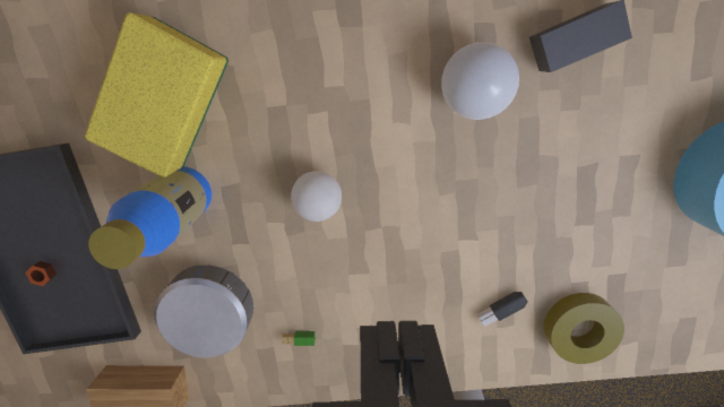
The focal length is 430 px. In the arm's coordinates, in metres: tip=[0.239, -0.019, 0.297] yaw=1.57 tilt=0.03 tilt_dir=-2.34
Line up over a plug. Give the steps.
Plug: at (503, 308)
Going straight down, the gripper lands at: (376, 155)
Offset right in the image: about 0.121 m
Offset up in the image: about -0.146 m
Image right, in the arm's axes = (cos(yaw), sin(yaw)) = (cos(1.57), sin(1.57)) = (0.001, 1.000)
Image up, in the arm's axes = (-sin(yaw), cos(yaw)) = (-1.000, 0.001)
Move = offset right * image right + offset up * image up = 0.121 * (0.001, 1.000) + (-0.146) * (-1.000, 0.001) = (0.146, 0.121) m
Target = tip + move = (0.239, -0.019) + (0.146, 0.121) = (0.385, 0.102) m
Length of the move = sqrt(0.146^2 + 0.121^2) = 0.190 m
Already lined up (within 0.02 m)? 0.190 >= 0.02, so no
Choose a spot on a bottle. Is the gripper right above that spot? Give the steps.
Bottle: at (151, 218)
Going straight down, the gripper lands at: (376, 155)
Offset right in the image: about -0.157 m
Offset up in the image: about -0.022 m
Image right, in the arm's axes = (cos(yaw), sin(yaw)) = (cos(1.57), sin(1.57)) = (0.001, 1.000)
Image up, in the arm's axes = (-sin(yaw), cos(yaw)) = (-1.000, 0.001)
Move = offset right * image right + offset up * image up = -0.157 * (0.001, 1.000) + (-0.022) * (-1.000, 0.001) = (0.022, -0.157) m
Target = tip + move = (0.239, -0.019) + (0.022, -0.157) = (0.261, -0.176) m
Length of the move = sqrt(0.022^2 + (-0.157)^2) = 0.159 m
Lined up (within 0.02 m)? 0.159 >= 0.02, so no
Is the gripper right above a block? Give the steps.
Block: at (582, 36)
Going straight down, the gripper lands at: (376, 155)
Offset right in the image: about 0.152 m
Offset up in the image: about 0.095 m
Image right, in the arm's axes = (cos(yaw), sin(yaw)) = (cos(1.57), sin(1.57)) = (0.001, 1.000)
Image up, in the arm's axes = (-sin(yaw), cos(yaw)) = (-1.000, 0.001)
Move = offset right * image right + offset up * image up = 0.152 * (0.001, 1.000) + 0.095 * (-1.000, 0.001) = (-0.095, 0.152) m
Target = tip + move = (0.239, -0.019) + (-0.095, 0.152) = (0.144, 0.133) m
Length of the move = sqrt((-0.095)^2 + 0.152^2) = 0.179 m
Lined up (within 0.02 m)? 0.179 >= 0.02, so no
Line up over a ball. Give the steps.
Ball: at (316, 196)
Going straight down, the gripper lands at: (376, 155)
Offset right in the image: about -0.049 m
Offset up in the image: about -0.024 m
Image right, in the arm's axes = (cos(yaw), sin(yaw)) = (cos(1.57), sin(1.57)) = (0.001, 1.000)
Image up, in the arm's axes = (-sin(yaw), cos(yaw)) = (-1.000, 0.001)
Move = offset right * image right + offset up * image up = -0.049 * (0.001, 1.000) + (-0.024) * (-1.000, 0.001) = (0.024, -0.049) m
Target = tip + move = (0.239, -0.019) + (0.024, -0.049) = (0.263, -0.068) m
Length of the move = sqrt(0.024^2 + (-0.049)^2) = 0.055 m
Already lined up (within 0.02 m)? 0.055 >= 0.02, so no
